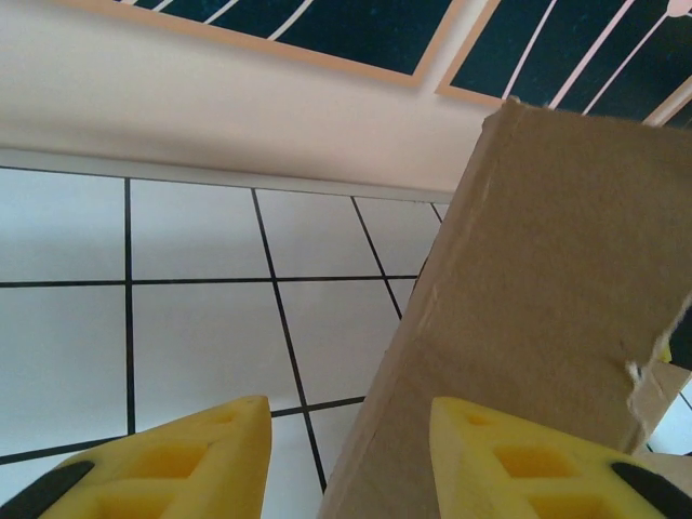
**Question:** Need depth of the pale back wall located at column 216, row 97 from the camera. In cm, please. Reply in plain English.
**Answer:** From where the picture was taken, the pale back wall located at column 216, row 97 is about 34.2 cm away.

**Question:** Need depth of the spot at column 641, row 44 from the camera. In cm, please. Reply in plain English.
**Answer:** From where the picture was taken, the spot at column 641, row 44 is about 43.0 cm away.

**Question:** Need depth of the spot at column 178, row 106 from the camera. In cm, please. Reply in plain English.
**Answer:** From where the picture was taken, the spot at column 178, row 106 is about 33.8 cm away.

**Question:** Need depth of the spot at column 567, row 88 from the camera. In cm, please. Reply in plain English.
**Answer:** From where the picture was taken, the spot at column 567, row 88 is about 44.8 cm away.

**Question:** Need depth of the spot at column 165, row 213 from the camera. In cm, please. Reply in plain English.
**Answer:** From where the picture was taken, the spot at column 165, row 213 is about 32.4 cm away.

